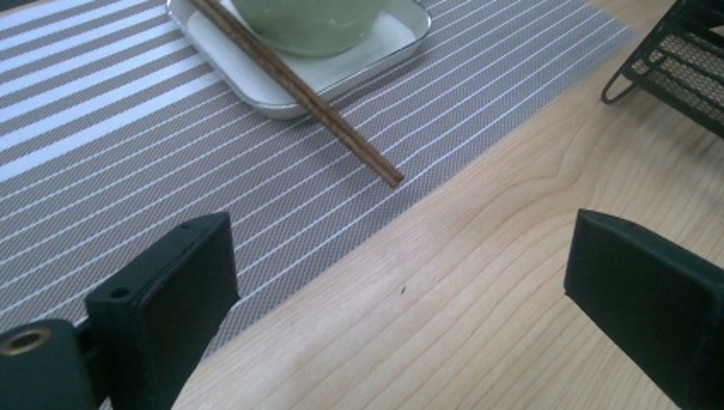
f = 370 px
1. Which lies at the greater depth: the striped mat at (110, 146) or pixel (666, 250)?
striped mat at (110, 146)
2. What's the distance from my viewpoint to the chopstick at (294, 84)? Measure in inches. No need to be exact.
9
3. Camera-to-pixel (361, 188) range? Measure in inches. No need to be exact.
8
